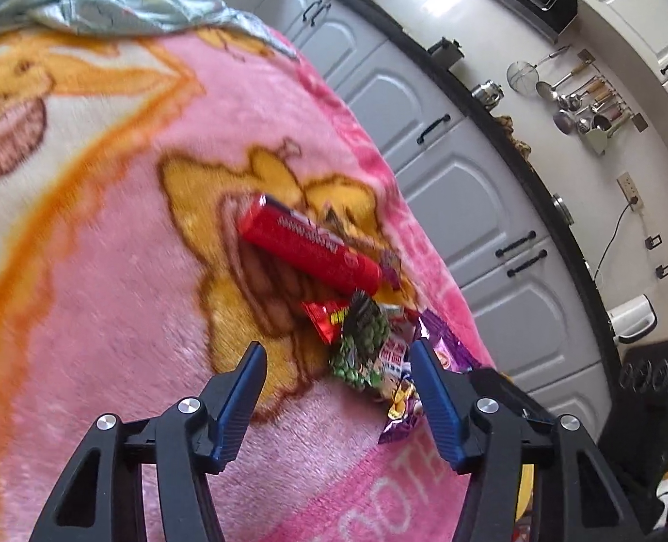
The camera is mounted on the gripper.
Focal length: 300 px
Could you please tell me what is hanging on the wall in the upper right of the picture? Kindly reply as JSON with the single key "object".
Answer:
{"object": "kitchen utensils"}
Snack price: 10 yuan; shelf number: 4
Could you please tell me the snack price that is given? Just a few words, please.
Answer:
10 yuan
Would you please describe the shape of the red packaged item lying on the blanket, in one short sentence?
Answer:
It is a long, narrow cylinder.
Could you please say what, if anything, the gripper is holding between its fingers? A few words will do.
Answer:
Nothing, it is open and empty.
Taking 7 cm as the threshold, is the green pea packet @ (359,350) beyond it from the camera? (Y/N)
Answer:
Y
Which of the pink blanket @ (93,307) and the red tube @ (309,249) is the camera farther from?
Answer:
red tube
